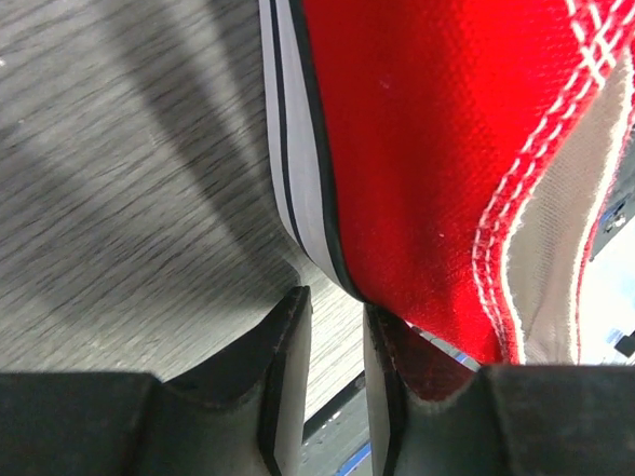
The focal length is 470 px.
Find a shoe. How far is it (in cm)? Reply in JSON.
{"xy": [455, 84], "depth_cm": 7.0}
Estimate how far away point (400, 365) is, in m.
0.08
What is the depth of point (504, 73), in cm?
6.7
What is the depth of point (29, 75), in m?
0.07
